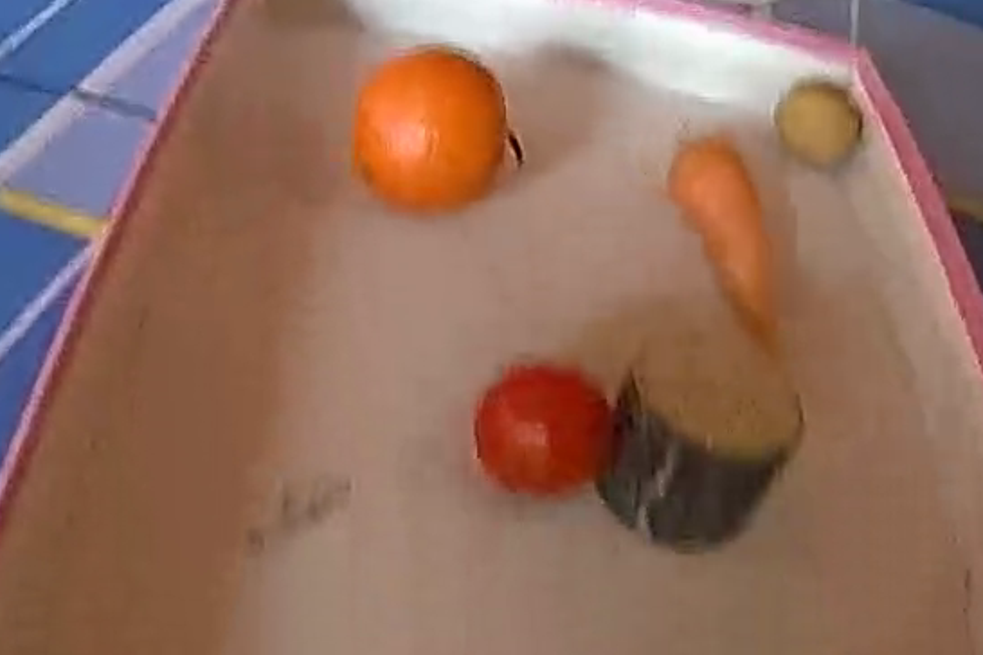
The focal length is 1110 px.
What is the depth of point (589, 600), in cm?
19.5
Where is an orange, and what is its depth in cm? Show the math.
Location: (431, 126)
Edges: (433, 47), (433, 215)
Span in pixels = 215 − 47 = 168 px
Real span ≈ 3.8 cm
Distance = focal length × real span ÷ span in pixels = 1110 × 3.8 ÷ 168 = 25.1 cm
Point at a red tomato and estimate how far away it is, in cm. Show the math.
Location: (542, 429)
Edges: (474, 430), (614, 430)
Span in pixels = 614 − 474 = 140 px
Real span ≈ 2.5 cm
Distance = focal length × real span ÷ span in pixels = 1110 × 2.5 ÷ 140 = 19.8 cm
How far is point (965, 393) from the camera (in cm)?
22.6
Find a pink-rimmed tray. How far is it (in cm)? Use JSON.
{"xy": [897, 429], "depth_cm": 23.7}
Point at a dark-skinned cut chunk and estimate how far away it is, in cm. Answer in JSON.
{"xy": [694, 447], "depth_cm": 18.9}
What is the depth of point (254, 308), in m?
0.232
